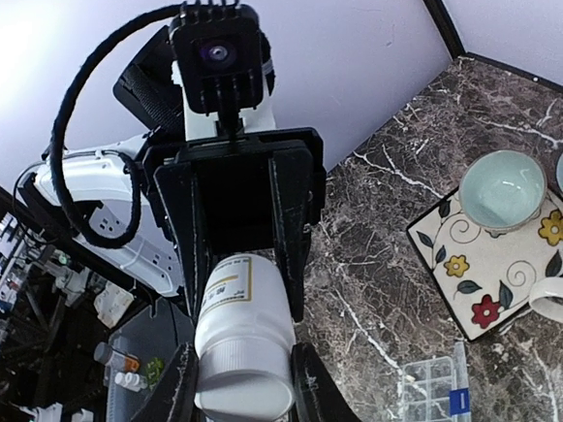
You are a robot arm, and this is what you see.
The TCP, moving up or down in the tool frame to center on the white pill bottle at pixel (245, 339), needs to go 12mm up.
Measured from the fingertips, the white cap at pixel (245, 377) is 16mm away.
